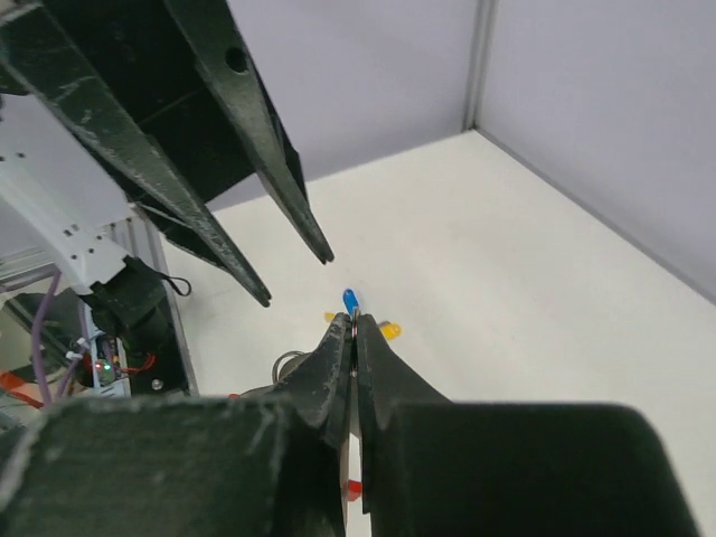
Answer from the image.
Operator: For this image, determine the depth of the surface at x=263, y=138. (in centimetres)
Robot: 15.9
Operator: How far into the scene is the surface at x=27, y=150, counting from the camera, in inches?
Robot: 17.6
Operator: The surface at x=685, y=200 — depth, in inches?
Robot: 25.1
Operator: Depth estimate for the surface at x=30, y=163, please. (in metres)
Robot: 0.447
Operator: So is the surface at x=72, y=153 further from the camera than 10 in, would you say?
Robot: Yep.
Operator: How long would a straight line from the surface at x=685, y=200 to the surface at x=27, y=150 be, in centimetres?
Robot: 84.9
